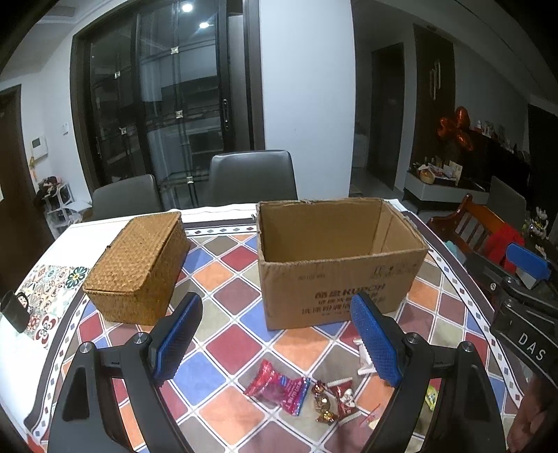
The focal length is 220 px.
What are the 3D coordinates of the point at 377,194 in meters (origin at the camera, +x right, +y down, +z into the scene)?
(1.272, -0.534, 2.464)

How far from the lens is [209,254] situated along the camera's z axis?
0.49 metres

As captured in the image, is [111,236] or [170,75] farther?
[170,75]

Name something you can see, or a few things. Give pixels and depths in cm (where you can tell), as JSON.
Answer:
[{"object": "white packet", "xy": [364, 353]}, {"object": "tiled bench", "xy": [223, 264], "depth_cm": 45.4}]

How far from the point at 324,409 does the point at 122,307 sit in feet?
1.15

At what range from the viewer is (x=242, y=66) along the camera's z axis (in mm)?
1042

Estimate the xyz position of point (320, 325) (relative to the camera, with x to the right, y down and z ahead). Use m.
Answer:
(0.072, 0.144, 0.322)

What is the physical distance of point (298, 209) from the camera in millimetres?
354

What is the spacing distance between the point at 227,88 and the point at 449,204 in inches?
104.08

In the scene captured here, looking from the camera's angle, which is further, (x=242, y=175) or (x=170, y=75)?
(x=170, y=75)

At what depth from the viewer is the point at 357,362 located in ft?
0.86

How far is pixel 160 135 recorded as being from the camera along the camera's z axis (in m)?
1.28

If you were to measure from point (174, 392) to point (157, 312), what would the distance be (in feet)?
0.48

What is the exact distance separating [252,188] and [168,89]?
104.2 centimetres

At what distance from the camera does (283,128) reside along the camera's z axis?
1.22 metres

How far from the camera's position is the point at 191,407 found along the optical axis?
20.7 centimetres

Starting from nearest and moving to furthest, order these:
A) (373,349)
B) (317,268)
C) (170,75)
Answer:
(373,349) < (317,268) < (170,75)

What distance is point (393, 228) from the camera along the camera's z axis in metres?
0.34
